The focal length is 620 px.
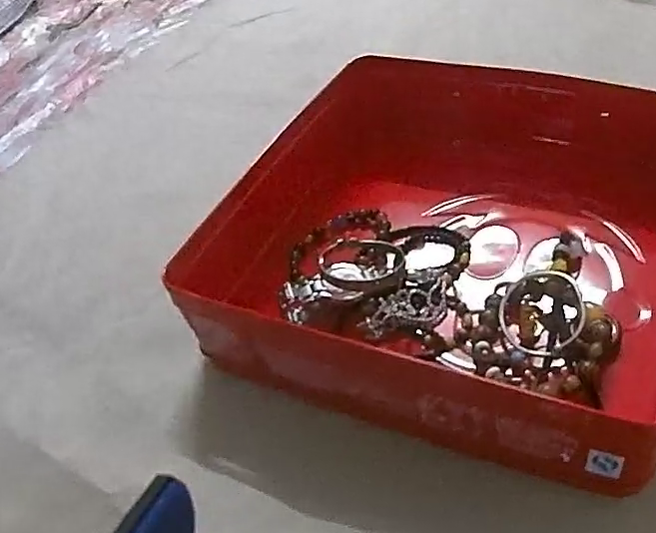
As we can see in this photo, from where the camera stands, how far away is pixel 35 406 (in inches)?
14.04

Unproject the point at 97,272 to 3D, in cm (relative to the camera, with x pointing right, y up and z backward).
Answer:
(-17.2, -0.2, -43.3)

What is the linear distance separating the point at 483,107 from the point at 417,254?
117 millimetres

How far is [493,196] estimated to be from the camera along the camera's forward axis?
0.388 metres

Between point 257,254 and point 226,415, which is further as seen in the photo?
point 257,254

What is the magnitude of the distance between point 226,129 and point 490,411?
1.228ft

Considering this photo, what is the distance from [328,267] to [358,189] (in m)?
0.096

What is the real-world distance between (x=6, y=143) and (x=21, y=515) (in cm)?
146.0

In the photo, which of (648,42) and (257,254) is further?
(648,42)

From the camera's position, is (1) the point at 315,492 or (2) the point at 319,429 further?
(2) the point at 319,429

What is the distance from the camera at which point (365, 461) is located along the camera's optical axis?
0.921ft

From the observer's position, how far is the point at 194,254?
328mm

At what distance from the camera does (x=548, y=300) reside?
0.305 metres

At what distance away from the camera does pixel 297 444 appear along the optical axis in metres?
0.296

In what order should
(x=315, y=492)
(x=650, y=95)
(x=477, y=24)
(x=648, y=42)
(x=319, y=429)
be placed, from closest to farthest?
(x=315, y=492)
(x=319, y=429)
(x=650, y=95)
(x=648, y=42)
(x=477, y=24)

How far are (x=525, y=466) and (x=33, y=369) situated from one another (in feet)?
1.046

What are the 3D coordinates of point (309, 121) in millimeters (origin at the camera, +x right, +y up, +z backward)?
(-14, 95, -394)

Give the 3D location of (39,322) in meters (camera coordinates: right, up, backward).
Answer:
(-0.213, -0.036, -0.411)

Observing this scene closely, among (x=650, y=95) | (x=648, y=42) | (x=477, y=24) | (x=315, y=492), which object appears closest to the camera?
(x=315, y=492)

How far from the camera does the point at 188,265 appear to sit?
0.324 metres

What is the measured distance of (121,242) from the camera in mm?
451

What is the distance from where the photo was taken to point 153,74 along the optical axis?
658 mm

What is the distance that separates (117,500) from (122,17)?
6.452 ft
